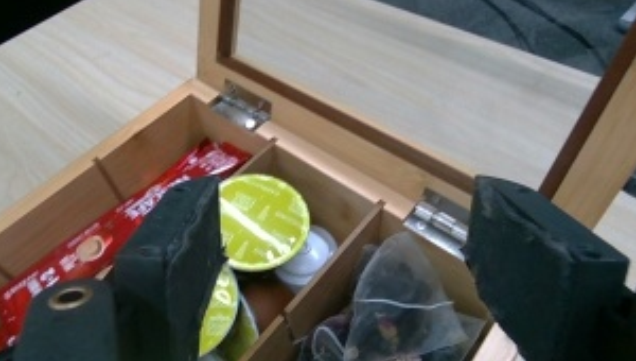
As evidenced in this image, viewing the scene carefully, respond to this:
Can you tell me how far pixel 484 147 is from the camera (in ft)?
0.671

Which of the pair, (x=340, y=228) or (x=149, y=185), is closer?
(x=340, y=228)

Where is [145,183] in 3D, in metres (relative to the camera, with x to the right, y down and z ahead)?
(-0.107, 0.002, 0.281)

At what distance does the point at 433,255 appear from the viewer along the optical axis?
212 millimetres

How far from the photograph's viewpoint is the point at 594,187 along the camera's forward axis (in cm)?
17.3

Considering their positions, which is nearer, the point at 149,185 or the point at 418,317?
the point at 418,317

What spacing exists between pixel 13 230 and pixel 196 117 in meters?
0.118

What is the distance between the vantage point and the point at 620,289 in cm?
6.6

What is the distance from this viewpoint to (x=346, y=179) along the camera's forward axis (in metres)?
0.230

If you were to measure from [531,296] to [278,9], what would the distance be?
0.217 metres

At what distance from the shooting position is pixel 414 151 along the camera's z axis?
219 millimetres

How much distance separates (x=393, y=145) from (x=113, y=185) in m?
0.161

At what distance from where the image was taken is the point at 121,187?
0.268 m

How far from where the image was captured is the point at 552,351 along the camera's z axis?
0.229ft

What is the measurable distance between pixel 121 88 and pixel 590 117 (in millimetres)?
364

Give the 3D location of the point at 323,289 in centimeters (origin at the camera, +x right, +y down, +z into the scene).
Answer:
(0.2, 4.9, 20.6)

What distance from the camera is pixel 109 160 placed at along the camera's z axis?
9.92 inches

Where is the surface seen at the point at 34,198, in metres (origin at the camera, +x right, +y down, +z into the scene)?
(-0.146, 0.009, 0.232)

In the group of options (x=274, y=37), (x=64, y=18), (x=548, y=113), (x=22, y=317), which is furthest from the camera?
(x=64, y=18)

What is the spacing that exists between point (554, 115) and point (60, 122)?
36.6cm

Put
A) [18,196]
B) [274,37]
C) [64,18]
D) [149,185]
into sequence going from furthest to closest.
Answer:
[64,18] → [18,196] → [149,185] → [274,37]

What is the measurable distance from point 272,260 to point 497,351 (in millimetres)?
98
